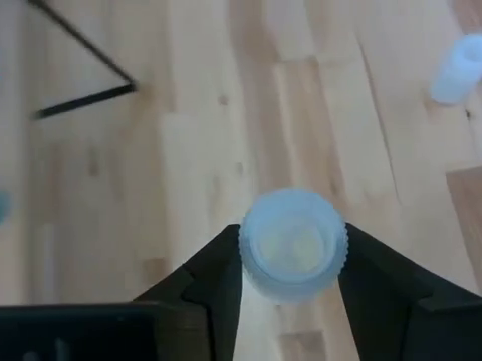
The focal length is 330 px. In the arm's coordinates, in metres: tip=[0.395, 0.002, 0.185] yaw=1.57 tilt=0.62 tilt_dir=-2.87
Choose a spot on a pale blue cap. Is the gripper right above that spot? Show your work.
Pale blue cap: pixel (293, 246)
Spot straight below the gripper: (286, 241)
Offset right in the picture ≈ 0.004 m
Offset up in the picture ≈ -0.003 m
Picture right, in the arm's axes = (cos(yaw), sin(yaw)) = (cos(1.57), sin(1.57)) = (0.001, 1.000)
Picture up, in the arm's axes = (-sin(yaw), cos(yaw)) = (-1.000, 0.001)
Move = offset right × picture right + offset up × picture up = 0.004 × (0.001, 1.000) + (-0.003) × (-1.000, 0.001) = (0.003, 0.004) m
Goal = tip + move = (0.395, 0.002) + (0.003, 0.004) = (0.398, 0.006) m
Distance to move = √(0.003² + 0.004²) = 0.005 m
Lined up (within 0.02 m)? 0.005 < 0.02, so yes
